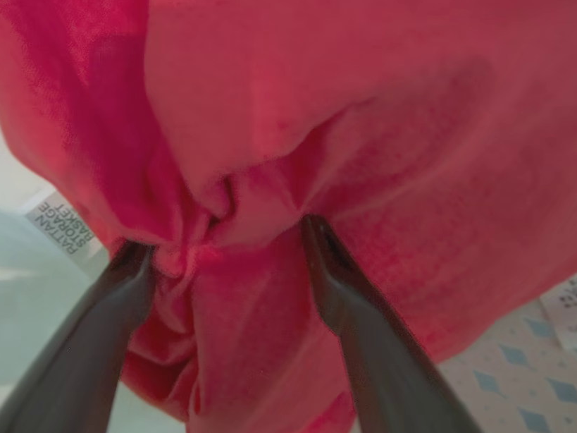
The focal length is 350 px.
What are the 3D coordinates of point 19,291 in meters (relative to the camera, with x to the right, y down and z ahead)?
(-0.102, 0.029, 0.115)

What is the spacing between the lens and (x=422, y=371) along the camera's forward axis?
66 millimetres

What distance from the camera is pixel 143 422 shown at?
0.141 meters

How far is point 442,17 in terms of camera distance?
7.9cm

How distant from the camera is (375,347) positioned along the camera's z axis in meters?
0.072

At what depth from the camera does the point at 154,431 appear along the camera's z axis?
14.5 centimetres

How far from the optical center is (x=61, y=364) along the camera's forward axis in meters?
0.056

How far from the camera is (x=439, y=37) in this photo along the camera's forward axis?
80 millimetres

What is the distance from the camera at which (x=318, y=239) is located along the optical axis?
95 mm

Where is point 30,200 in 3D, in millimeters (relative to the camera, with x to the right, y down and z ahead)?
(-91, -5, 108)

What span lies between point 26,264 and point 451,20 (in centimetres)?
15.0

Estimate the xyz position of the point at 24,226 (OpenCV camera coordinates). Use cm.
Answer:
(-9.5, 0.4, 10.9)

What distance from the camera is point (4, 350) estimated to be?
0.117 meters
